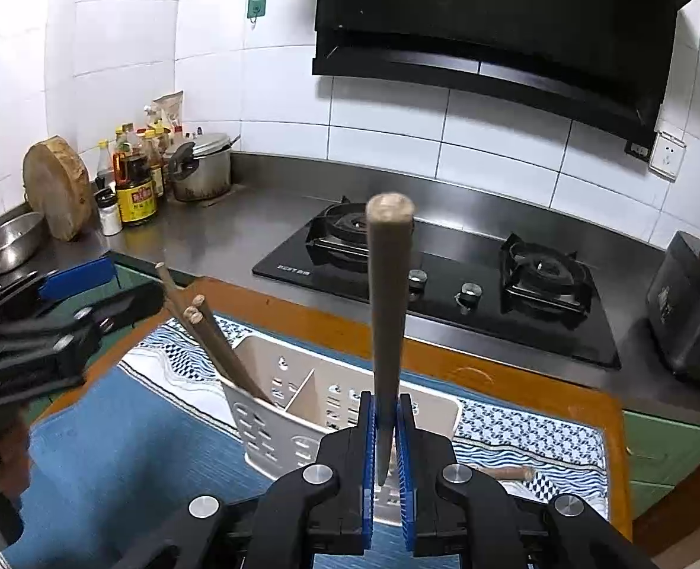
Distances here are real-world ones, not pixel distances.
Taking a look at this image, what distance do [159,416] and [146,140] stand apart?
2.784 feet

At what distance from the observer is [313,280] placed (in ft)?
2.339

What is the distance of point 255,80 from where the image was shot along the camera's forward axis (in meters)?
1.008

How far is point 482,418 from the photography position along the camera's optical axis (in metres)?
0.409

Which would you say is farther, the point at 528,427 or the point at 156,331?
the point at 156,331

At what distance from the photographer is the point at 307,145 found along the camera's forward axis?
1.065 metres

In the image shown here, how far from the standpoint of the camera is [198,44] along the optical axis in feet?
3.269

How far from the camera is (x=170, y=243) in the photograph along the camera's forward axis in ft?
2.743

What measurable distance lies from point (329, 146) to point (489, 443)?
923 mm

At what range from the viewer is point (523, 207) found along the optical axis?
889mm

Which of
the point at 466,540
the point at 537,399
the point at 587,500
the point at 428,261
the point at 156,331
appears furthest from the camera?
the point at 428,261

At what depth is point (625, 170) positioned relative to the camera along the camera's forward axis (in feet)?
2.402

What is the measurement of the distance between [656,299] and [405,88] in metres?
0.817

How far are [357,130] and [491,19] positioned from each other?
19.34 inches

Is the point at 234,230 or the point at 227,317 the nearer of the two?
the point at 227,317

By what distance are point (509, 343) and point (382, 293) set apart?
595mm

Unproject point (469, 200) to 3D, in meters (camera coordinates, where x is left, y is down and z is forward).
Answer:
(-0.320, -0.234, 0.940)

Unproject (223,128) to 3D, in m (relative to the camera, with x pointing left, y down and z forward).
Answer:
(0.442, -0.543, 1.131)

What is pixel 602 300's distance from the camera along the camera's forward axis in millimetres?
720

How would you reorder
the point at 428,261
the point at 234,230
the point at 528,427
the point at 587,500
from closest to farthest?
the point at 587,500 → the point at 528,427 → the point at 428,261 → the point at 234,230

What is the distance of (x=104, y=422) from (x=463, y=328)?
1.917 feet

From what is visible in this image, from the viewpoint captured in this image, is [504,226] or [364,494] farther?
[504,226]

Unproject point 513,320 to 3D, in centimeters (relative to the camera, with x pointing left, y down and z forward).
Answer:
(-30.8, 6.6, 63.8)
